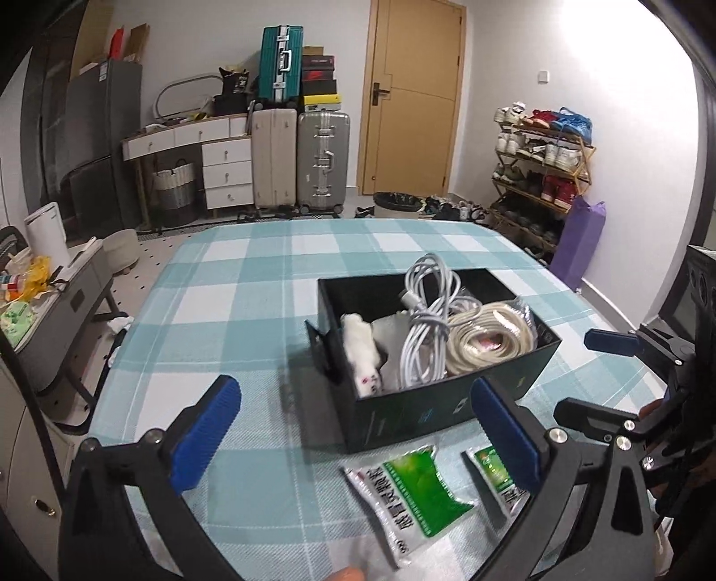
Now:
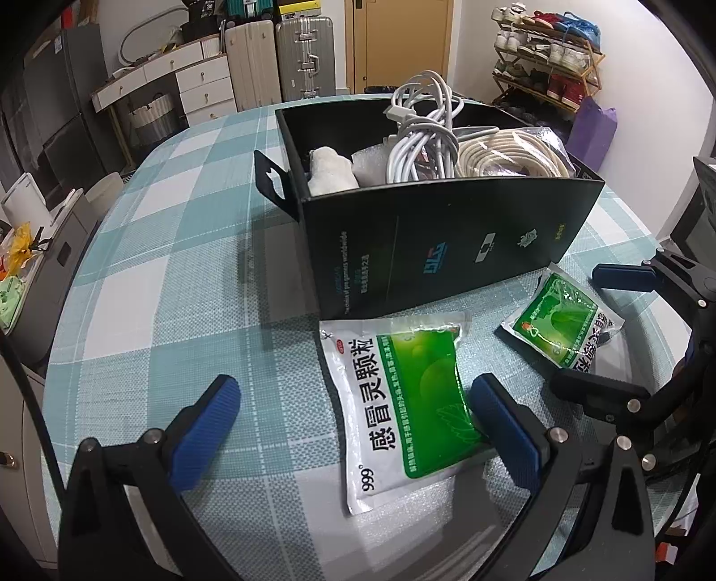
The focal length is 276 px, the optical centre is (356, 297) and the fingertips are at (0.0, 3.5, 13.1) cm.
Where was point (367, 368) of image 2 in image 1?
[383, 485]
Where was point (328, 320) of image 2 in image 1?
[352, 454]
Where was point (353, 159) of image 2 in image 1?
[373, 326]
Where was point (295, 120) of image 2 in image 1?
[332, 288]
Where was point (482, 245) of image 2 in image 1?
[458, 405]
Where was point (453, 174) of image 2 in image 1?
[444, 351]
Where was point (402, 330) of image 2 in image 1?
[400, 457]
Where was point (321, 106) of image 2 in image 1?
[353, 279]
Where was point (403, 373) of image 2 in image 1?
[406, 483]
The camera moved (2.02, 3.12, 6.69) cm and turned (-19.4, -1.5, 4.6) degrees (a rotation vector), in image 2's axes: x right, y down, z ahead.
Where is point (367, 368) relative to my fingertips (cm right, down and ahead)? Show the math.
Match in image 1: (383, 485)
Lens distortion: too large to triangulate
Depth by eye ≈ 11.2 cm
Right of the camera = (x − centre x) × depth ÷ focal length = (367 − 356) × 11.2 ÷ 276 = 0.4 cm
Down from the camera = (y − centre y) × depth ÷ focal length = (368 − 297) × 11.2 ÷ 276 = 2.9 cm
Offset = (right, down, depth) − fingertips = (0.4, 2.9, 11.2) − (0.0, 3.5, 13.1) = (0.4, -0.6, -1.9) cm
Is that point where the fingertips would close? maybe
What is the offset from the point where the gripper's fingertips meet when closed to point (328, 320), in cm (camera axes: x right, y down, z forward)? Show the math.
Match in image 1: (352, 454)
Lens distortion: large, but it has little effect on this depth
With the camera's turn undone = (352, 454) rotated by (19.4, 1.5, -4.6) degrees = (367, 347)
Parallax in x = 367 − 328 = 39 px
Pixels from centre = 367 − 356 = 11 px
Depth = (focal length × move right − pixels from centre × move ahead) ÷ parallax = (276 × 2.02 − 11 × 6.69) ÷ 39 = (557.52 − 73.59) ÷ 39 = 483.93 ÷ 39 = 12.4 cm
Right of the camera = (x − centre x) × depth ÷ focal length = (328 − 356) × 12.4 ÷ 276 = -1.3 cm
Down from the camera = (y − centre y) × depth ÷ focal length = (320 − 297) × 12.4 ÷ 276 = 1.0 cm
Offset = (right, down, depth) − fingertips = (-1.3, 1.0, 12.4) − (0.0, 3.5, 13.1) = (-1.3, -2.5, -0.7) cm
Is that point where the fingertips would close? no
